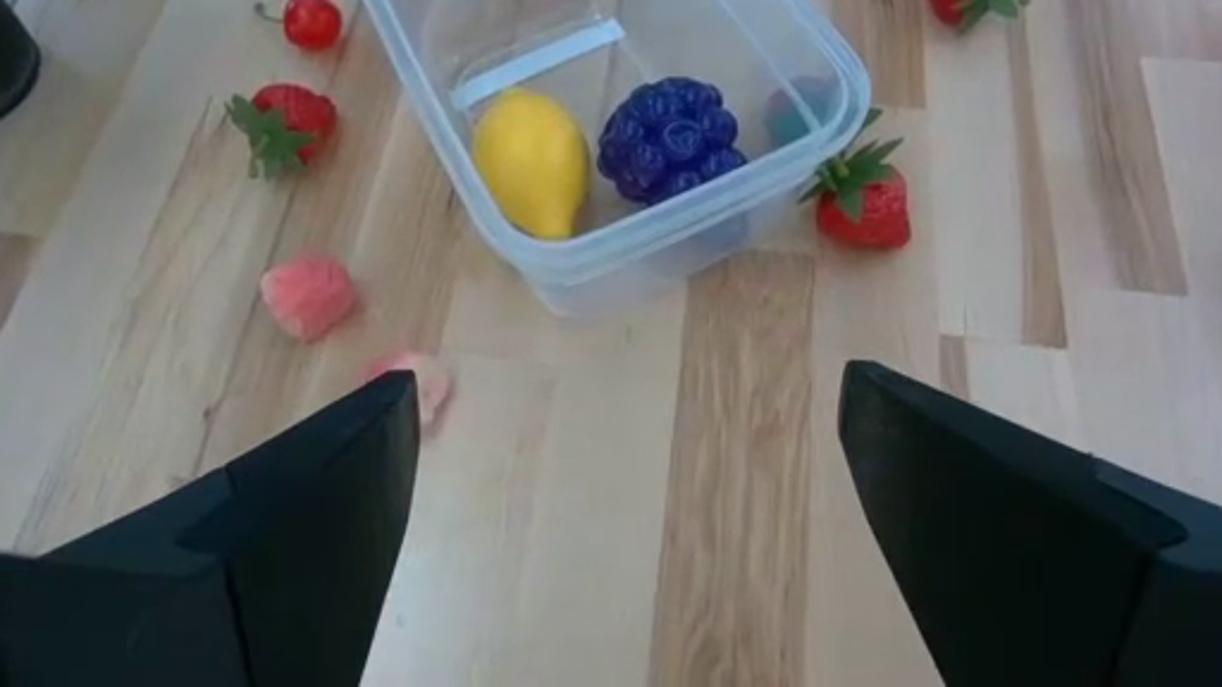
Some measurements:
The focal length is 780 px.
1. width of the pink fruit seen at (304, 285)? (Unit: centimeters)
3.0
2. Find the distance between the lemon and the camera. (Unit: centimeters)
27.7
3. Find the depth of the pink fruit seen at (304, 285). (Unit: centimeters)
27.7
